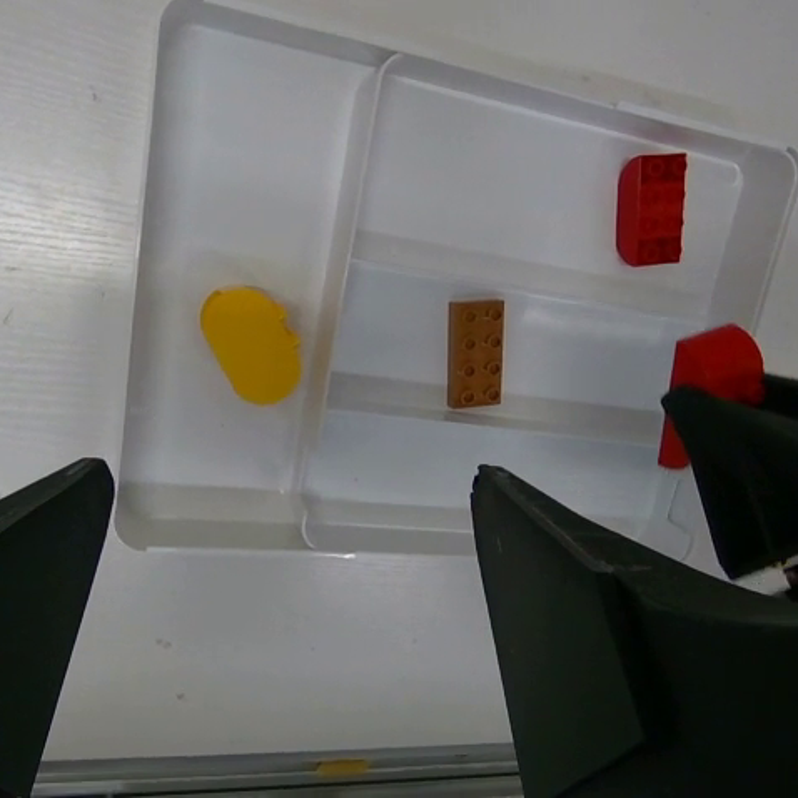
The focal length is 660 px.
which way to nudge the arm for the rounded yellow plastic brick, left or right left
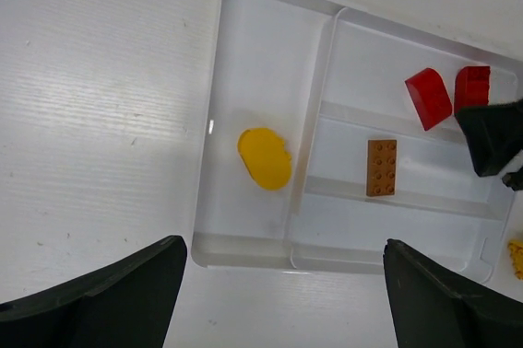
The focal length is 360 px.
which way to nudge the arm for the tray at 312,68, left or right right
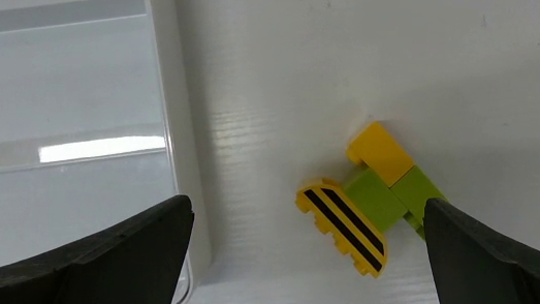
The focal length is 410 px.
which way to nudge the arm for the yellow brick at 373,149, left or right right
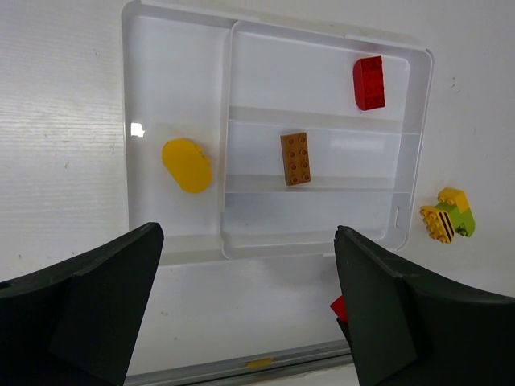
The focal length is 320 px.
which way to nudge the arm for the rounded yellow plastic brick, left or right left
